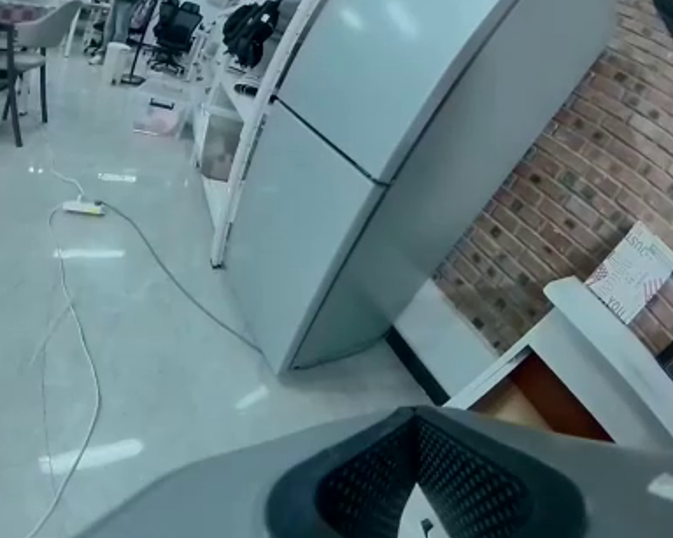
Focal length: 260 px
For this image, determine the depth of the printed sheet at pixel (631, 272).
(a) 0.11 m
(b) 0.87 m
(c) 0.22 m
(d) 0.44 m
d
Camera-to-point (381, 174) range?
(a) 0.22 m
(b) 0.45 m
b
Determine whether point (482, 311) is positioned farther from the camera than point (244, 410).
(a) Yes
(b) No
a
Depth estimate for point (200, 356), please.
(a) 0.82 m
(b) 1.72 m
a
I'd like the distance from the camera to point (559, 253).
(a) 0.65 m
(b) 1.34 m
a
Which is nearest the camera out of point (274, 428) and point (484, 223)?
(a) point (274, 428)
(b) point (484, 223)
a
How far would I have to move to get from point (484, 223) to the printed sheet at pixel (631, 272) in a straight line?
(a) 0.52 m
(b) 0.93 m
(c) 1.65 m
(d) 0.29 m
a
